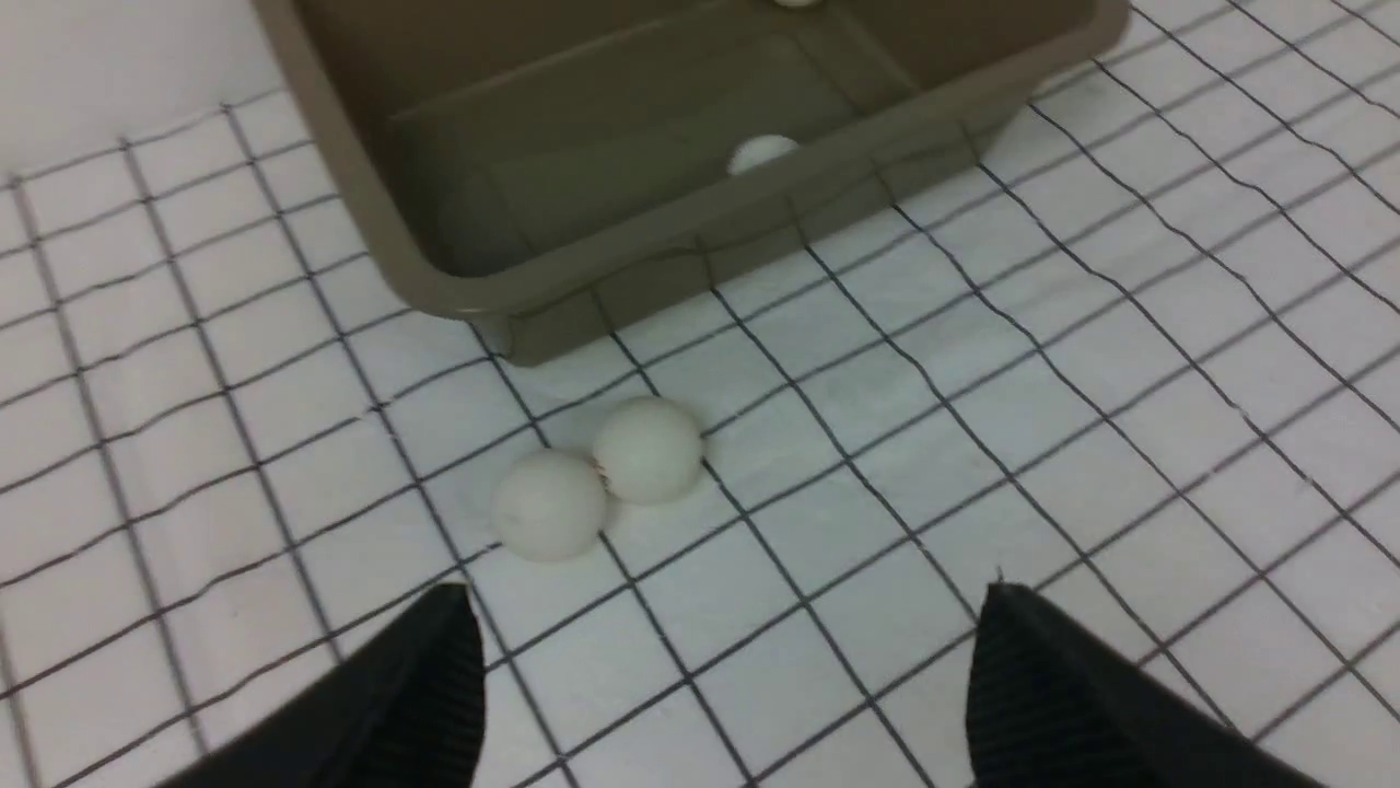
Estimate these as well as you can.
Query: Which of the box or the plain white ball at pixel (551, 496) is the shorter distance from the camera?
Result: The plain white ball
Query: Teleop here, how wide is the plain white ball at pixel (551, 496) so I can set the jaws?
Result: 1.5 inches
